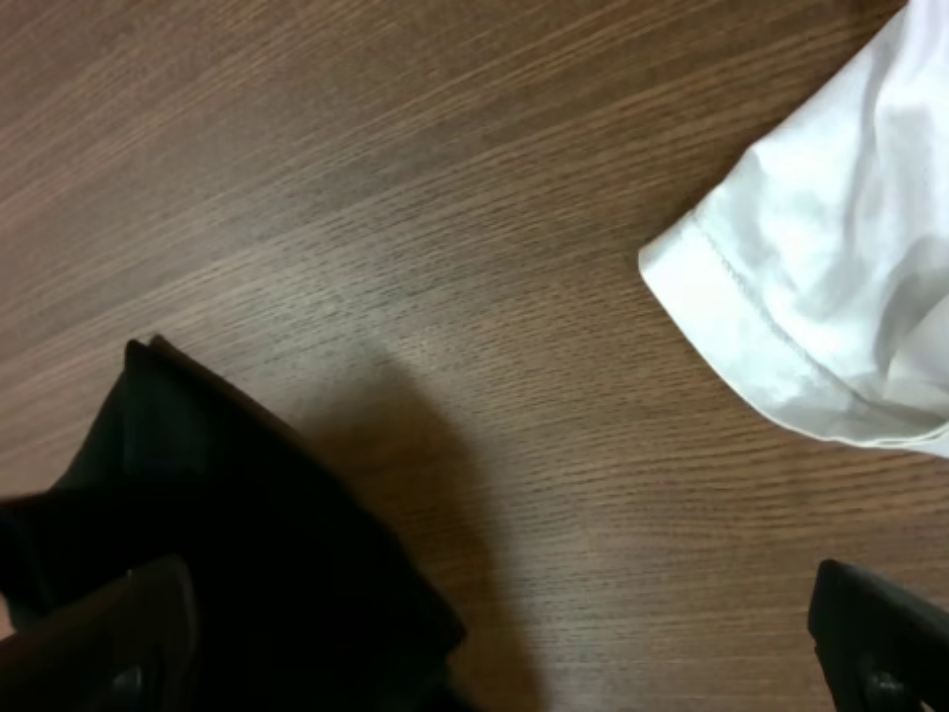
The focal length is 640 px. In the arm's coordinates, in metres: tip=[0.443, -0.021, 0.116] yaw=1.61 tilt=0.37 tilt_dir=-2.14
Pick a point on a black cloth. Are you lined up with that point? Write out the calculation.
Black cloth: pixel (188, 473)
Where the gripper would land: (636, 381)
Error right in the picture ≈ -0.176 m
Error up in the picture ≈ -0.050 m
Picture right, in the arm's axes = (cos(yaw), sin(yaw)) = (cos(1.61), sin(1.61)) = (-0.039, 0.999)
Picture up, in the arm's axes = (-sin(yaw), cos(yaw)) = (-0.999, -0.039)
Move = error right · picture right + error up · picture up = -0.176 · (-0.039, 0.999) + (-0.050) · (-0.999, -0.039) = (0.057, -0.174) m
Target = tip + move = (0.443, -0.021) + (0.057, -0.174) = (0.500, -0.195) m
Length of the move = √(0.057² + (-0.174)²) = 0.183 m
Lined up (within 0.02 m)? 0.183 ≥ 0.02, so no
